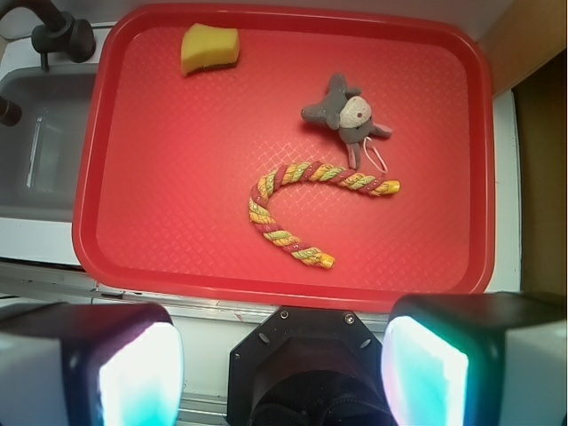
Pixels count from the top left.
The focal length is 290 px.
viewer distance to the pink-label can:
no pink-label can in view
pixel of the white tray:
no white tray in this image
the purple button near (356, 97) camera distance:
no purple button in this image
the mouse camera depth:
27.2 centimeters
the spot at (21, 153) camera distance:
34.6 centimeters
